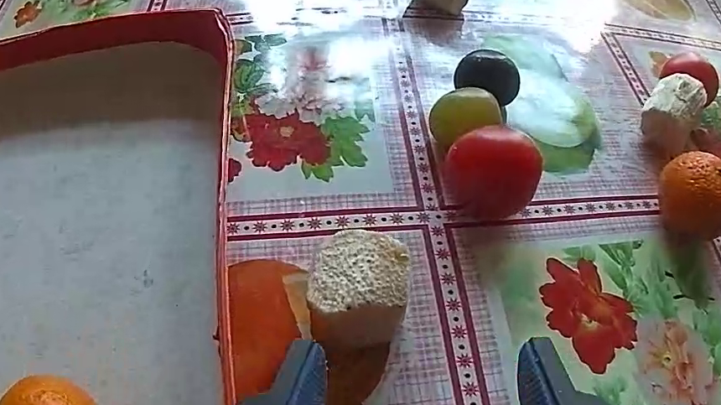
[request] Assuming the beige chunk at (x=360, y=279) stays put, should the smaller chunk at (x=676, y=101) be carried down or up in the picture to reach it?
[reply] down
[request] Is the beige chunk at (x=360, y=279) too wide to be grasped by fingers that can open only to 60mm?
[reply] Nope.
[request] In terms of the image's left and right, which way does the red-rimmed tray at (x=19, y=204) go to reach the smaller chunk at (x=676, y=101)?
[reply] right
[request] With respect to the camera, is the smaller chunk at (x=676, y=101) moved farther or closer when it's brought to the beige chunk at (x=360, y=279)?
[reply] closer
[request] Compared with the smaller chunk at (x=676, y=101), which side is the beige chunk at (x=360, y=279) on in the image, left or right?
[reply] left
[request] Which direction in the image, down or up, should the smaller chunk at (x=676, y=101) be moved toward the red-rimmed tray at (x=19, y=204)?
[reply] down
